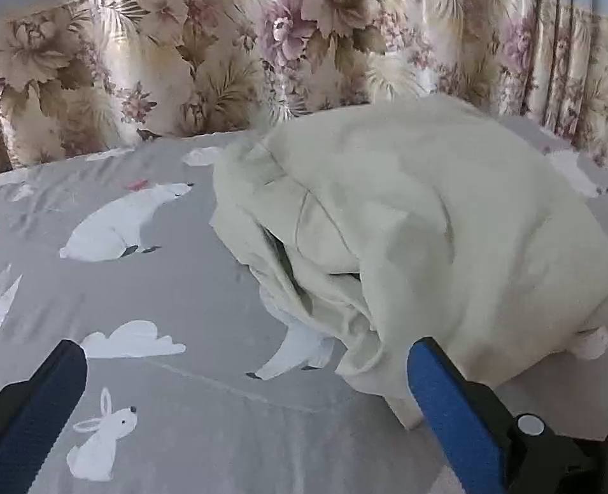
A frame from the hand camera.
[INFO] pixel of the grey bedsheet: 129,493
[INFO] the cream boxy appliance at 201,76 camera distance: Not in the image.
